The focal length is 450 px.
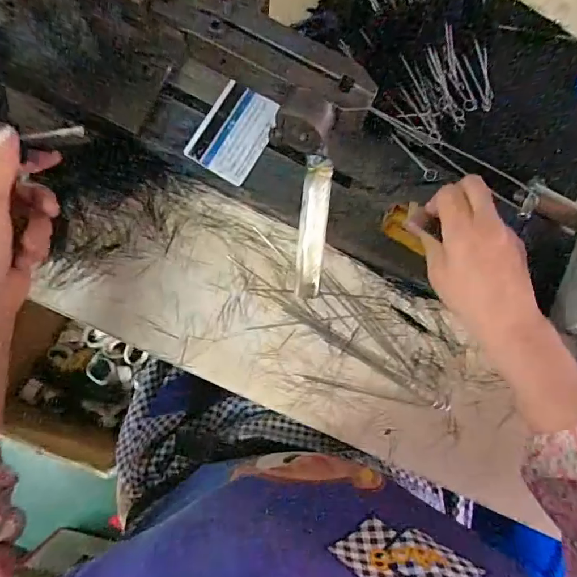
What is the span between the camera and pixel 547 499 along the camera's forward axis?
0.320m

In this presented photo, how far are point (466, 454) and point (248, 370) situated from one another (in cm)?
22.7

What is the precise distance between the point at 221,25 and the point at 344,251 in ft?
0.711

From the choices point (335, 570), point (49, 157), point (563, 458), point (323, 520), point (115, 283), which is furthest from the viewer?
point (115, 283)

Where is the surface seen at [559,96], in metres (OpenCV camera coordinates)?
(0.279, -0.196, 0.455)

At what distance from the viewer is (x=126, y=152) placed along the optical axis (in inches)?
16.08

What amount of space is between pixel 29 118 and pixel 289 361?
293 millimetres

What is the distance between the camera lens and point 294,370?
41.5cm

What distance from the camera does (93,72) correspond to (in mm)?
384

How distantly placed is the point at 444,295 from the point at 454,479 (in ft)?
0.667

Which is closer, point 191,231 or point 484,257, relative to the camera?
point 484,257

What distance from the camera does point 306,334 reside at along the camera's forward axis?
41.8 centimetres

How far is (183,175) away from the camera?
1.372 feet

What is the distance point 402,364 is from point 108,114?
342 millimetres

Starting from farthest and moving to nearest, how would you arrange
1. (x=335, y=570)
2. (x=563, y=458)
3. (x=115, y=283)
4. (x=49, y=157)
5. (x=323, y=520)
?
(x=115, y=283) → (x=49, y=157) → (x=563, y=458) → (x=323, y=520) → (x=335, y=570)

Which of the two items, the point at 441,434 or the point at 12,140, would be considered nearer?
the point at 12,140

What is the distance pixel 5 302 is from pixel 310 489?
237 mm

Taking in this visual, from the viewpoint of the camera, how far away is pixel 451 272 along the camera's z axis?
0.337 m

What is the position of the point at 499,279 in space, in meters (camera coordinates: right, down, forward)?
(0.151, -0.007, 0.314)

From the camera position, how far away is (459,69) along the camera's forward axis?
17.10 inches

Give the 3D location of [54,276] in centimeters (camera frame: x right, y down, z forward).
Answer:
(-20.4, -1.0, 40.2)

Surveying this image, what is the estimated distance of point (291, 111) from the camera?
0.880 feet

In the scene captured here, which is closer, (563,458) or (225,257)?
(563,458)
